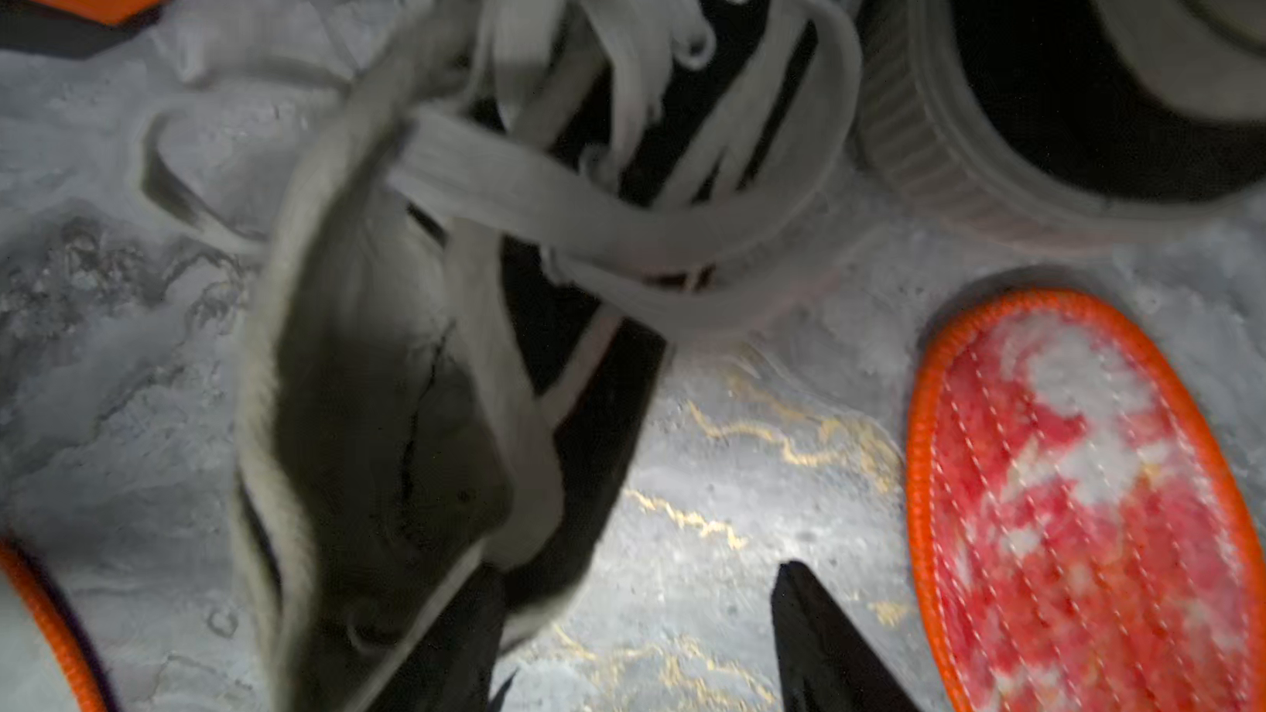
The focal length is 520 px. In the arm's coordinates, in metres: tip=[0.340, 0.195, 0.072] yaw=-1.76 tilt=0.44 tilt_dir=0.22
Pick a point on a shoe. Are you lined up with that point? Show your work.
Shoe: at (1081, 107)
Where the gripper would land: (684, 468)
Error right in the picture ≈ 0.064 m
Error up in the picture ≈ 0.079 m
Picture right, in the arm's axes = (cos(yaw), sin(yaw)) = (cos(-1.76), sin(-1.76)) = (-0.188, -0.982)
Picture up, in the arm's axes = (-sin(yaw), cos(yaw)) = (0.982, -0.188)
Move = error right × picture right + error up × picture up = 0.064 × (-0.188, -0.982) + 0.079 × (0.982, -0.188) = (0.066, -0.078) m
Goal = tip + move = (0.340, 0.195) + (0.066, -0.078) = (0.406, 0.117) m
Length of the move = √(0.066² + (-0.078)²) = 0.102 m
Lined up (within 0.02 m)? 0.102 ≥ 0.02, so no
